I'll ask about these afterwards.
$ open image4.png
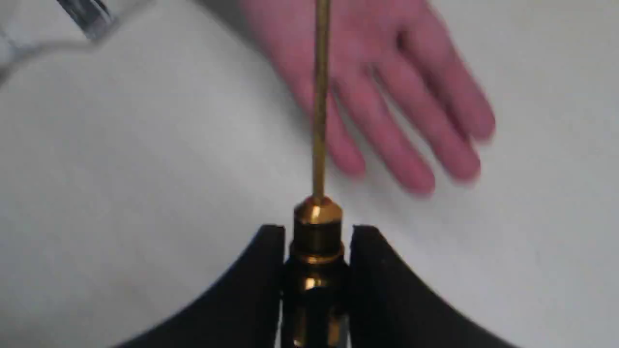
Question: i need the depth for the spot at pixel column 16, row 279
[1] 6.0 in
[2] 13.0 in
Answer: [2] 13.0 in

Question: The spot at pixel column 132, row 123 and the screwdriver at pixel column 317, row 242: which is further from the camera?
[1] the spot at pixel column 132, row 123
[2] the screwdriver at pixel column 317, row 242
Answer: [1] the spot at pixel column 132, row 123

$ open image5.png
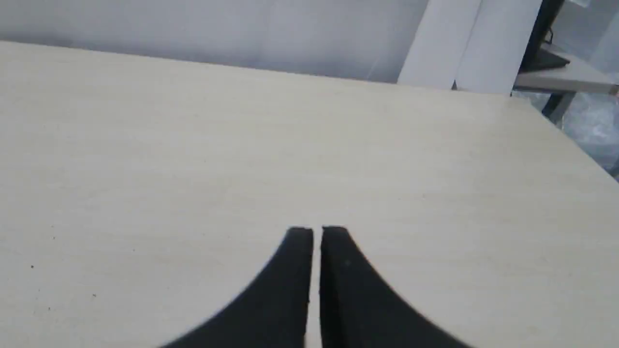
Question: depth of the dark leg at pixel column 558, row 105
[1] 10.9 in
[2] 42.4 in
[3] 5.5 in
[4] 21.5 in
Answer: [2] 42.4 in

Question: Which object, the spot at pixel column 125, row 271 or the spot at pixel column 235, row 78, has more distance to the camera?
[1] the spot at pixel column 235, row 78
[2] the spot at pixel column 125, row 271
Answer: [1] the spot at pixel column 235, row 78

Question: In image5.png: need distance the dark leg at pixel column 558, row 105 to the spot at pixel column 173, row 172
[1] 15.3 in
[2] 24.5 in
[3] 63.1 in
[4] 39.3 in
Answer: [4] 39.3 in

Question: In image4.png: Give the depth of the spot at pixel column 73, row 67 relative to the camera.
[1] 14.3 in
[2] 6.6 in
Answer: [1] 14.3 in

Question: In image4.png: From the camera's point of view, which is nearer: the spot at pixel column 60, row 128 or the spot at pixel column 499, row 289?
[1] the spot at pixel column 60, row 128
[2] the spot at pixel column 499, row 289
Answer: [2] the spot at pixel column 499, row 289

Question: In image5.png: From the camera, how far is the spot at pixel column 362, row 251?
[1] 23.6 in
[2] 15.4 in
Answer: [2] 15.4 in

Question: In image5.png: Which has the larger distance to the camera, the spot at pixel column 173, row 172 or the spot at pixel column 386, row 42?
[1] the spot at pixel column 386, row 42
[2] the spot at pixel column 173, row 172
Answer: [1] the spot at pixel column 386, row 42

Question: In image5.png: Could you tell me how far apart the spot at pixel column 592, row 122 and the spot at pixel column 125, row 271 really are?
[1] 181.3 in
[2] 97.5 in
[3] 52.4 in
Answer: [3] 52.4 in

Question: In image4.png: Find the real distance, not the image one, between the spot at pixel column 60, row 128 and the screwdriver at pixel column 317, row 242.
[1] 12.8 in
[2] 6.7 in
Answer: [1] 12.8 in

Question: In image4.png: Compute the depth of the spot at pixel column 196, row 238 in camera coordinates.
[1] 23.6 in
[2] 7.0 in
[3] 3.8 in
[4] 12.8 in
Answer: [4] 12.8 in

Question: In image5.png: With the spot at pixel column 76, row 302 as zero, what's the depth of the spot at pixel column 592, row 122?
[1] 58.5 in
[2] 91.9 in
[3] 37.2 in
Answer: [3] 37.2 in

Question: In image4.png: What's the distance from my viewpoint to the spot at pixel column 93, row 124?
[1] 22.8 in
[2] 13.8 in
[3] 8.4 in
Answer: [2] 13.8 in

